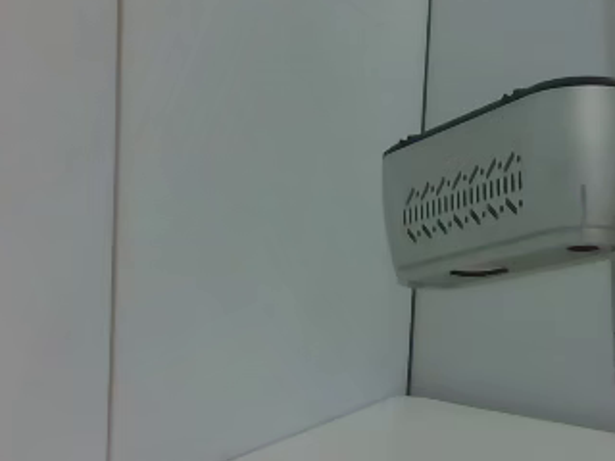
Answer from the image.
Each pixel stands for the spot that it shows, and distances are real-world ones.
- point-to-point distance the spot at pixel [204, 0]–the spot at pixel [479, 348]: 41.6 cm
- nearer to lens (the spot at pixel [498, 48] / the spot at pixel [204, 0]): the spot at pixel [204, 0]
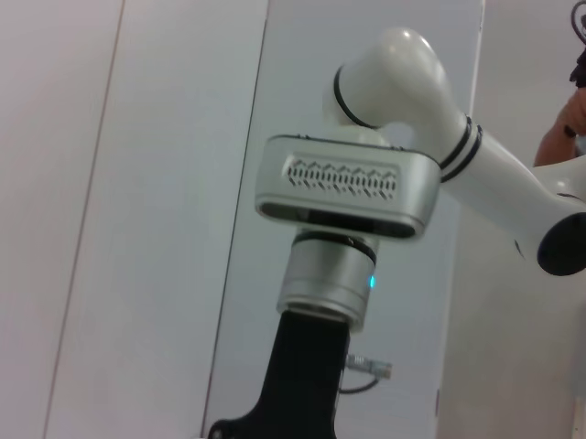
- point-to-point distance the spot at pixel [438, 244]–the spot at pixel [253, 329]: 35.1 cm
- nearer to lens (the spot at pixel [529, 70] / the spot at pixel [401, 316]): the spot at pixel [401, 316]
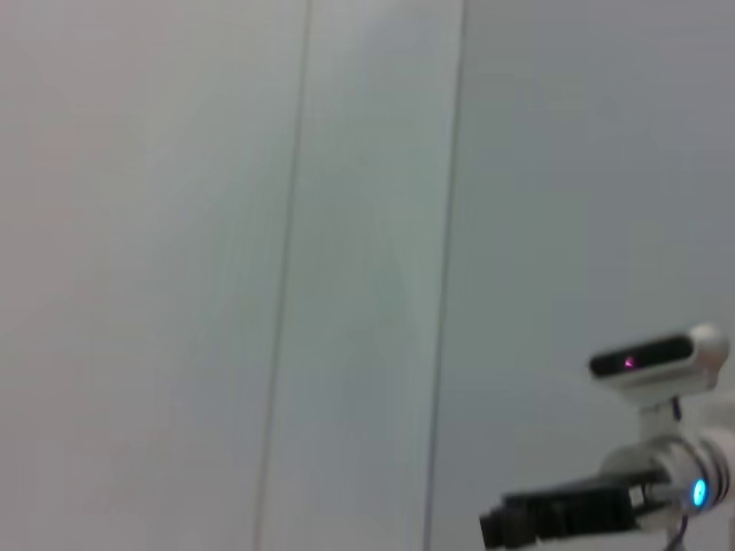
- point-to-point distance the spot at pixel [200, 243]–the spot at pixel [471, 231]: 54.2 cm
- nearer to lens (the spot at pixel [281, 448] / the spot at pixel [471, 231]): the spot at pixel [281, 448]
